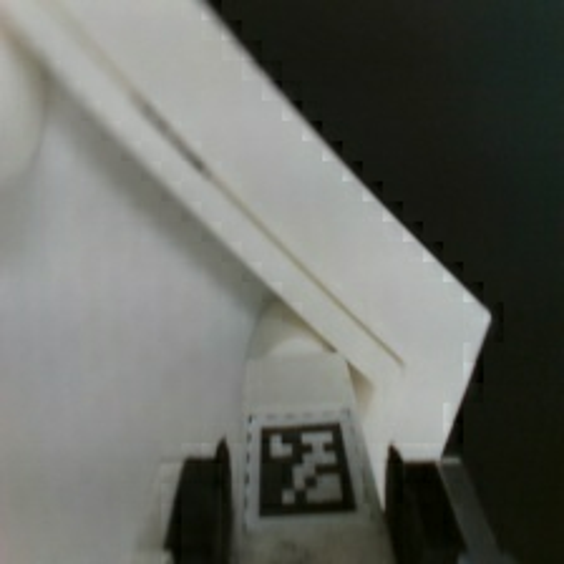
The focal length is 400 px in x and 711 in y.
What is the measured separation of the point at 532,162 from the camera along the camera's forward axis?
148 millimetres

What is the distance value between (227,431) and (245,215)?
0.059 m

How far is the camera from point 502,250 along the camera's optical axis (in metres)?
0.153

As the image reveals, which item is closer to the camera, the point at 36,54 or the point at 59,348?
the point at 36,54

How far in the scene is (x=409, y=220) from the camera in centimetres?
14.9

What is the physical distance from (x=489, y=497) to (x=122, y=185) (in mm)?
161

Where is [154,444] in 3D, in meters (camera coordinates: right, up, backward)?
(-0.051, -0.037, -0.155)

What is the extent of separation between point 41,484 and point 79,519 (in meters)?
0.016

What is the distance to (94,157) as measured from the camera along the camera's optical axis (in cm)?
13.9

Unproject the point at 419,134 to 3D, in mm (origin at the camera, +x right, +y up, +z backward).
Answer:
(48, 29, -145)

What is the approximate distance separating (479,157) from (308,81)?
0.214ft

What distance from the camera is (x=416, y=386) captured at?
131mm

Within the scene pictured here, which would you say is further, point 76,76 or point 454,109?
point 454,109

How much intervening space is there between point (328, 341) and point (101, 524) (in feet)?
0.336

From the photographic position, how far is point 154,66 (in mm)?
113

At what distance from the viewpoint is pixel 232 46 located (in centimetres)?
11.4

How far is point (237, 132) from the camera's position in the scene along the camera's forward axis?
0.117 meters

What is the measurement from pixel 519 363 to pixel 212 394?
122 mm

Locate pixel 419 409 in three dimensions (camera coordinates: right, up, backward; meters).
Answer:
(0.044, -0.024, -0.131)

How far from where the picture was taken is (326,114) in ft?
0.467
